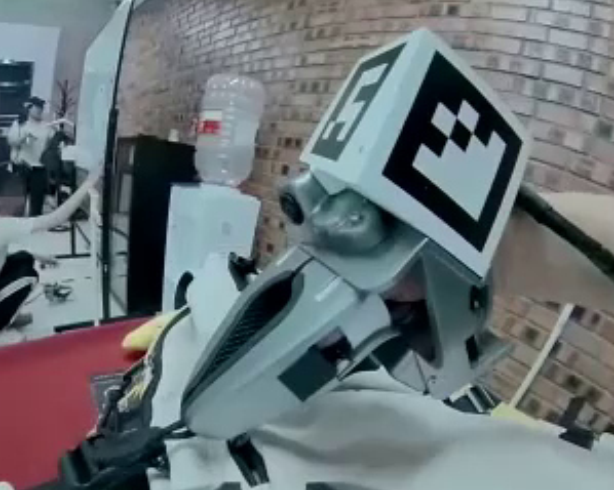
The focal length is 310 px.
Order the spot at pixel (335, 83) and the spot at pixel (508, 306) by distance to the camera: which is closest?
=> spot at pixel (508, 306)
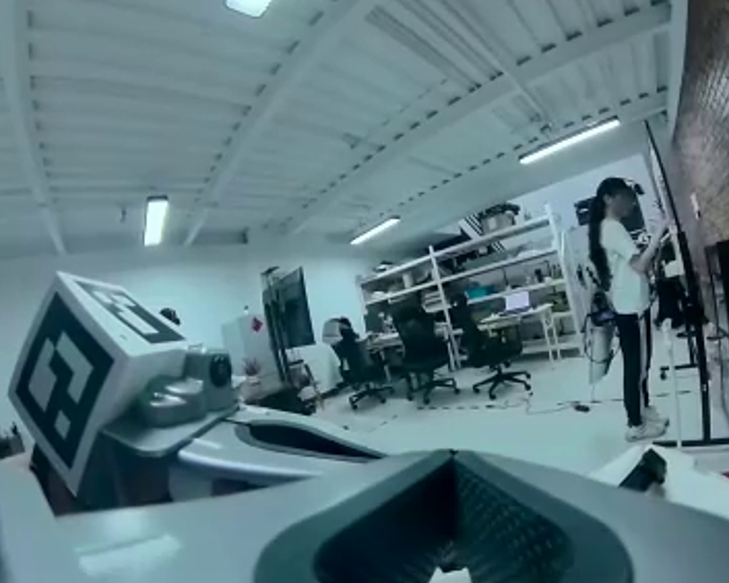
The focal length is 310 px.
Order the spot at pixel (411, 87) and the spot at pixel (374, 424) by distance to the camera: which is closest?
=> spot at pixel (411, 87)
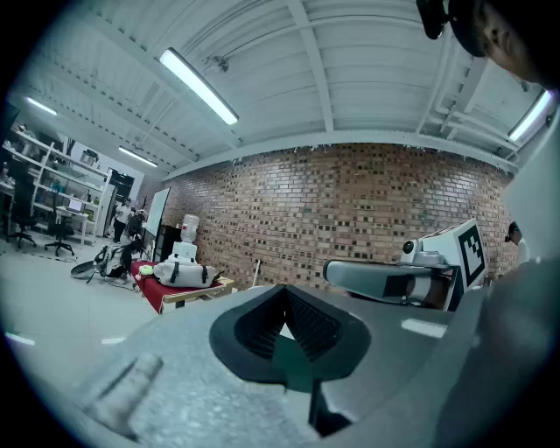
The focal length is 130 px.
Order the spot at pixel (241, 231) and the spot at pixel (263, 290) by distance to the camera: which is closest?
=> spot at pixel (263, 290)
